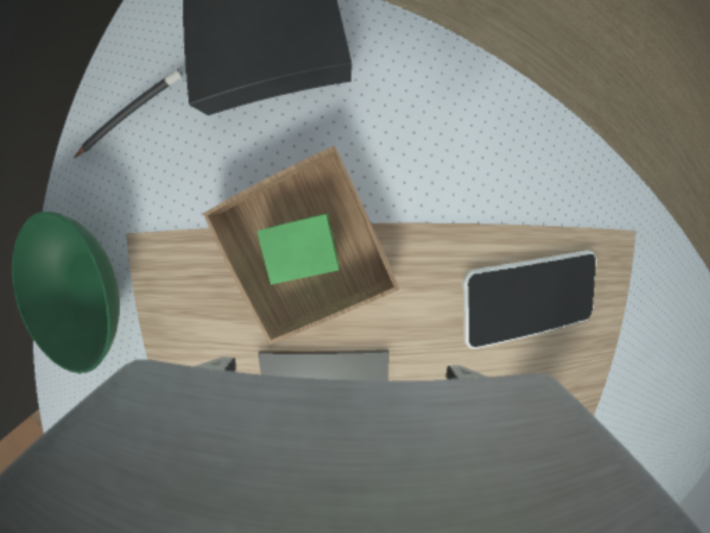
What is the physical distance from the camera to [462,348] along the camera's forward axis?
26.5cm

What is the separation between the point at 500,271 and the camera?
9.60 inches

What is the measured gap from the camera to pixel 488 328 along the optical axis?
0.832ft

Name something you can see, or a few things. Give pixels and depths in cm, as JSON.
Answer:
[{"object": "phone", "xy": [527, 297], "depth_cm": 24.9}, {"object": "pen", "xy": [129, 110], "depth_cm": 20.7}, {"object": "block", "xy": [299, 249], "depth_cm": 21.7}, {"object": "bowl", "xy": [66, 290], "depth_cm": 23.9}, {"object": "tray", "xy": [292, 204], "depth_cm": 23.4}, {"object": "box", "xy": [264, 38], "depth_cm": 17.7}]

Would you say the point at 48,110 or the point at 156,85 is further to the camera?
the point at 48,110

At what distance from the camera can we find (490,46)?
0.756m

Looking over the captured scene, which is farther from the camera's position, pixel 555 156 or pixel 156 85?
pixel 555 156

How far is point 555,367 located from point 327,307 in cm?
24.2

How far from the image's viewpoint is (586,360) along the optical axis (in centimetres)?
27.6

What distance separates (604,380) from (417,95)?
0.369 metres

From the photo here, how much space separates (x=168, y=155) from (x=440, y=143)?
222mm

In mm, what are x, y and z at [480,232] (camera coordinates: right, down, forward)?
(101, -27, 245)

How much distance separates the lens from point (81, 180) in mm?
224

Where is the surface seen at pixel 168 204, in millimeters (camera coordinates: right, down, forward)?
(-156, -52, 233)

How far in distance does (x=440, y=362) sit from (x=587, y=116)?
1.065 meters

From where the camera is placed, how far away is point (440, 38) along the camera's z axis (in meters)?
0.212

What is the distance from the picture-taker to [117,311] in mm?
213
